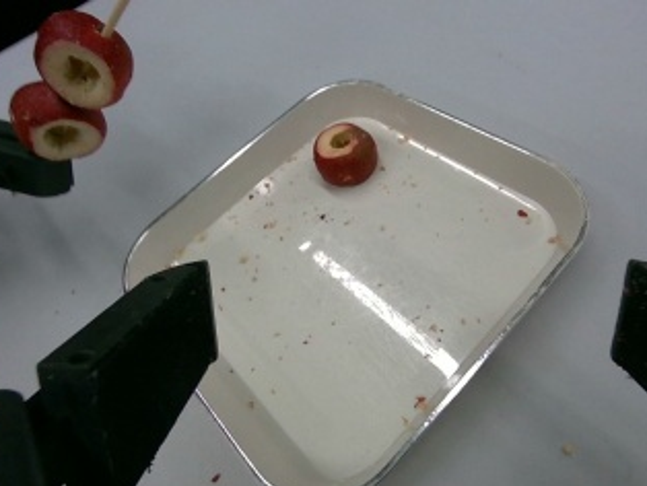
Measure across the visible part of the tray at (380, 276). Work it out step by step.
Actual span ~ 15.0 cm
Edge pixels: (211, 411), (471, 127)
Span in the image = sqrt((471 - 211)**2 + (411 - 127)**2) = 385 px
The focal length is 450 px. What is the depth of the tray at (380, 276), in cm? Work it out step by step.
Depth = focal length * actual span / span in the image = 450 * 15.0 / 385 = 17.5 cm
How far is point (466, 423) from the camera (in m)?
0.14
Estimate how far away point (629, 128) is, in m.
0.19
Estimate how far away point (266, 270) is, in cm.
19.4
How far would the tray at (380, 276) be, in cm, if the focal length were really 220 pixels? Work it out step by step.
Depth = focal length * actual span / span in the image = 220 * 15.0 / 385 = 8.6 cm
